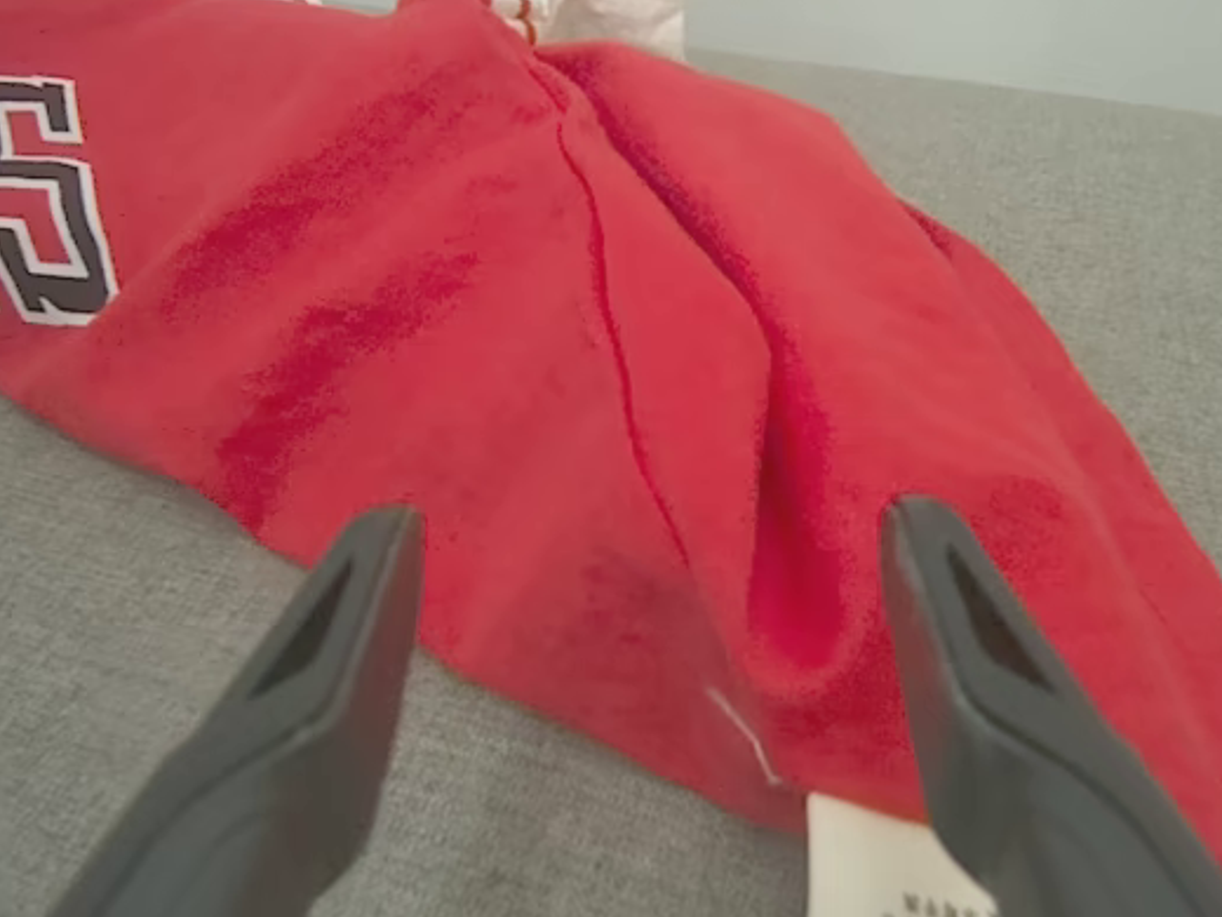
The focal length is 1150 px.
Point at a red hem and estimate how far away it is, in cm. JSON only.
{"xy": [689, 610], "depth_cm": 15.4}
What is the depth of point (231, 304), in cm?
20.3
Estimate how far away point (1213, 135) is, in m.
0.354
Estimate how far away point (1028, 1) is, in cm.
52.3
